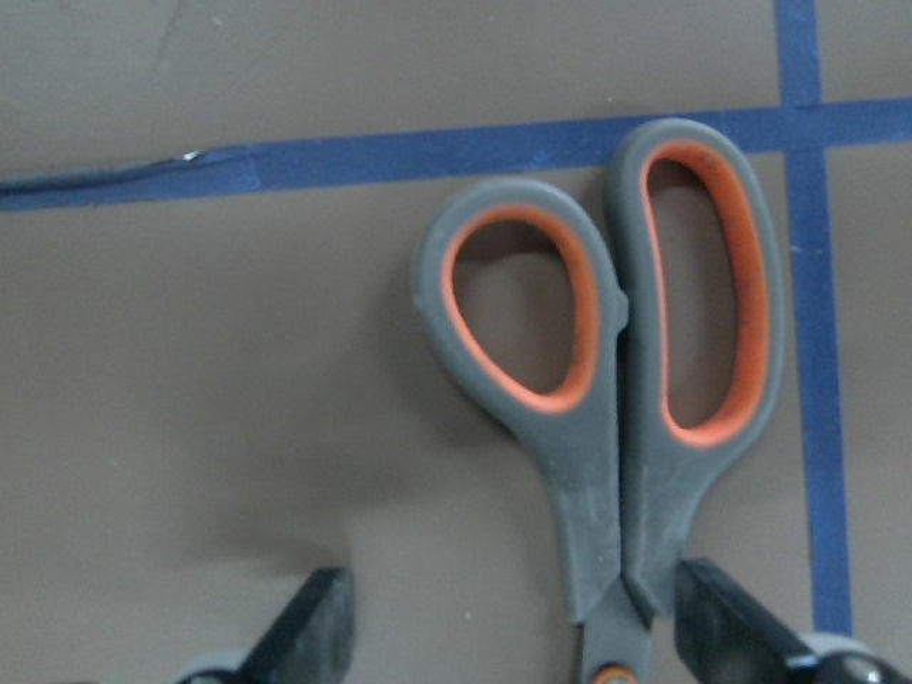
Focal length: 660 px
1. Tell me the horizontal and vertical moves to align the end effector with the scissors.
2.4 centimetres to the right; 3.3 centimetres up.
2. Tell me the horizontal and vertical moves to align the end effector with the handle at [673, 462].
3.3 centimetres to the right; 3.5 centimetres up.
